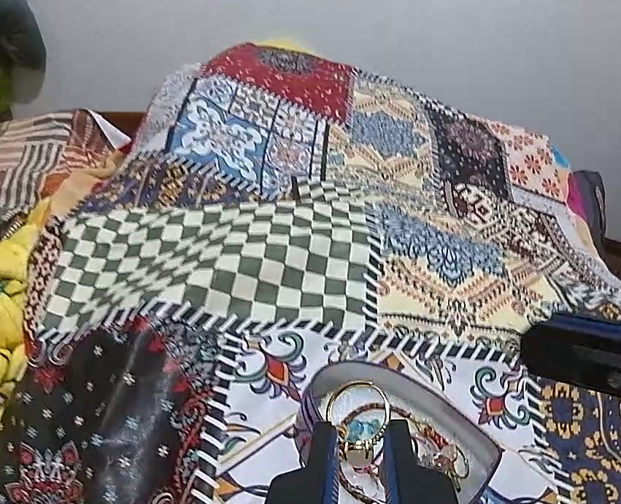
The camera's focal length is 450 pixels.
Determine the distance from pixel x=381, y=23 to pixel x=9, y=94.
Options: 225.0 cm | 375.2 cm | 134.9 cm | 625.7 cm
134.9 cm
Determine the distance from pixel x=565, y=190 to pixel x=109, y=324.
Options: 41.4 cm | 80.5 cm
80.5 cm
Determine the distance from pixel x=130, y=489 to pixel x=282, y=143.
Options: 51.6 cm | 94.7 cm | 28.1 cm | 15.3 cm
51.6 cm
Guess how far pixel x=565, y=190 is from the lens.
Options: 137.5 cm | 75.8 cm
75.8 cm
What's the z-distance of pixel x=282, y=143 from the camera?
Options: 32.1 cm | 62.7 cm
62.7 cm
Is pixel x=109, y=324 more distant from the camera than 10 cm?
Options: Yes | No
Yes
